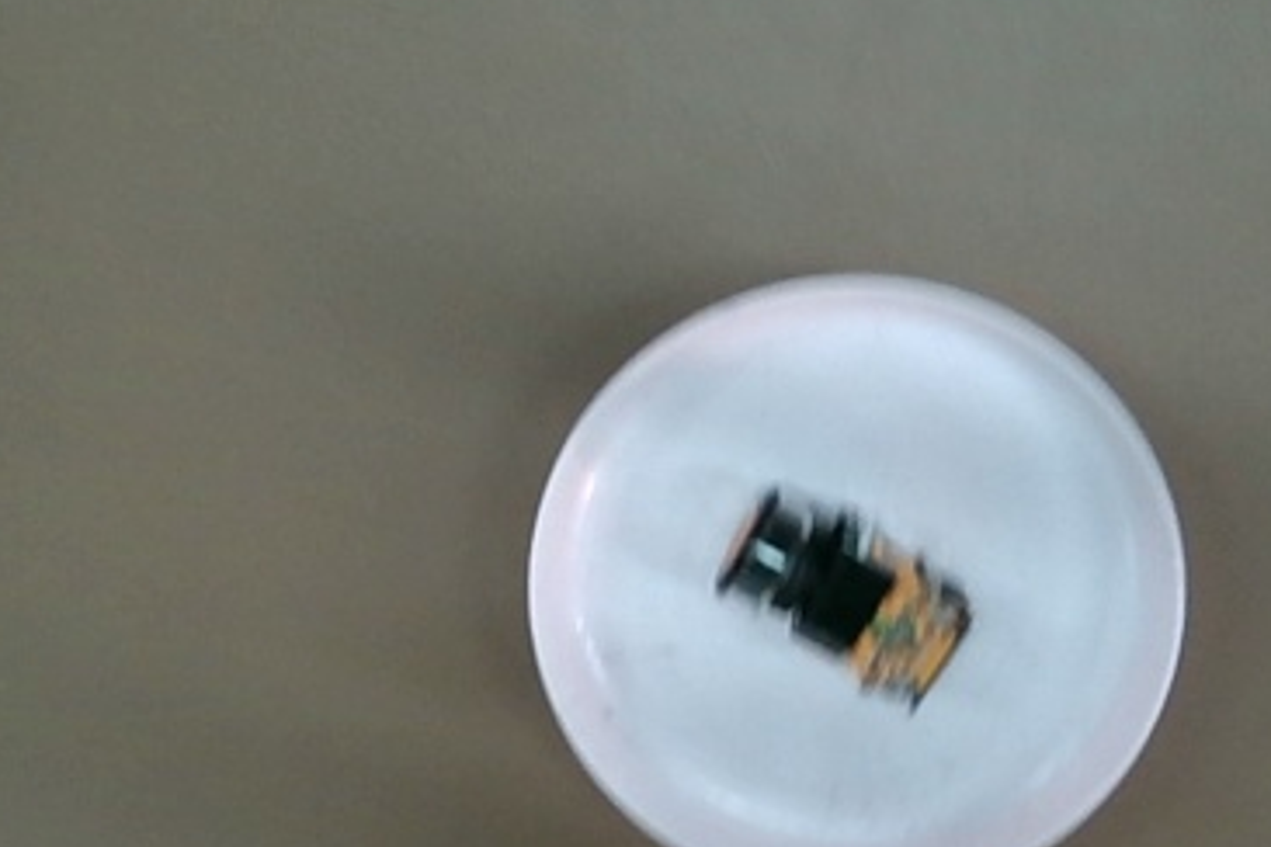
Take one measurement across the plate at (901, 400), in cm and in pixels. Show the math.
Actual span ≈ 18.3 cm
Opposite edges: (529, 590), (1182, 590)
Apparent span = 1182 − 529 = 653 px
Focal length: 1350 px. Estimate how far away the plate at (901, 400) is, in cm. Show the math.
Distance from the camera = focal length × actual span ÷ apparent span = 1350 × 18.3 ÷ 653 = 37.8 cm
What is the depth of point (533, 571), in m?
0.386
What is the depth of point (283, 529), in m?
0.413
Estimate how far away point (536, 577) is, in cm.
38.8
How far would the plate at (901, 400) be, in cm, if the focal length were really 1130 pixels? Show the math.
Distance from the camera = focal length × actual span ÷ apparent span = 1130 × 18.3 ÷ 653 = 31.7 cm
